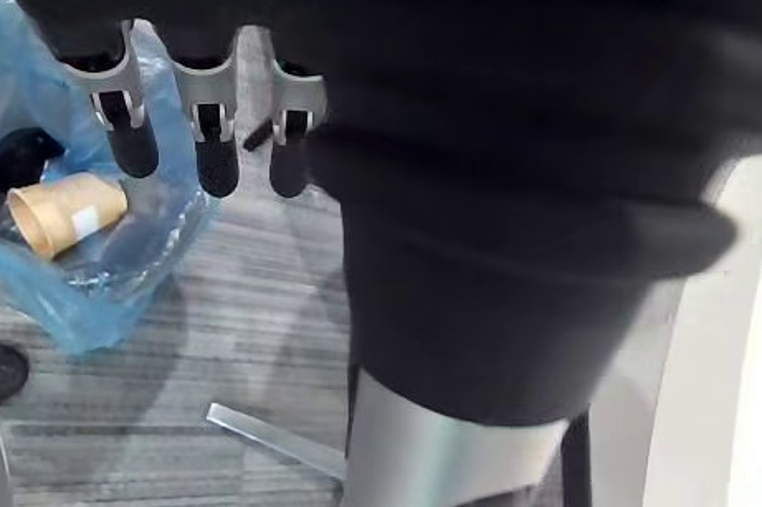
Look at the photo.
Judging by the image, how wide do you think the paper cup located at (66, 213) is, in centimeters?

6.5 cm

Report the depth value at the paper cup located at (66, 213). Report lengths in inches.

21.0 in

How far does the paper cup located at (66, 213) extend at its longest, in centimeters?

10.8 cm

